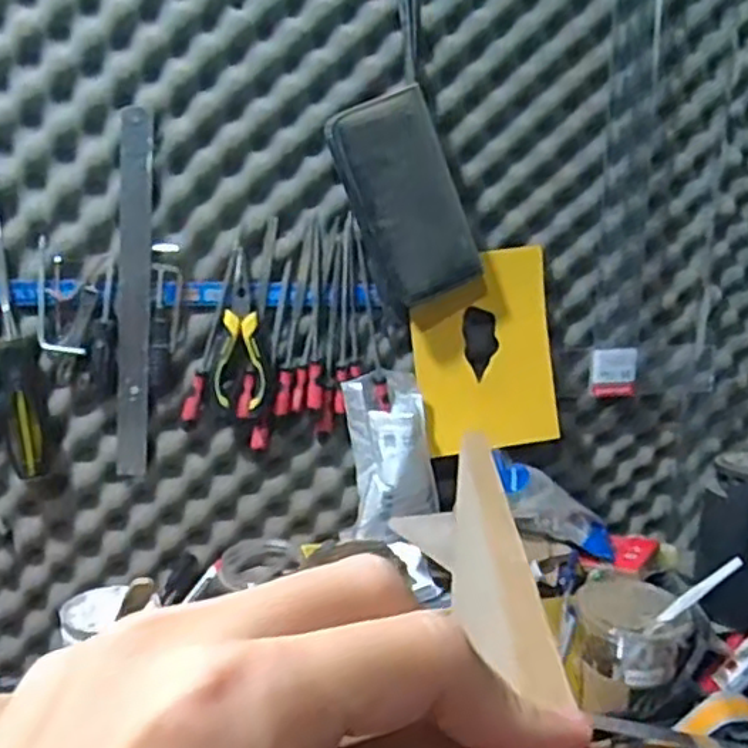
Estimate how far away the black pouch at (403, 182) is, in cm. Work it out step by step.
Opposite edges: (368, 100), (438, 295)
Real size across the view ≈ 19.0 cm
Apparent size = sqrt((438 - 368)^2 + (295 - 100)^2) = 207 px
Focal length ≈ 800 px
Depth = focal length * real size / apparent size = 800 * 19.0 / 207 = 73.4 cm
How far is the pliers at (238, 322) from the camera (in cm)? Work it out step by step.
Opposite edges: (241, 248), (241, 415)
Real size across the view ≈ 15.4 cm
Apparent size = 415 - 248 = 167 px
Depth = focal length * real size / apparent size = 800 * 15.4 / 167 = 73.8 cm
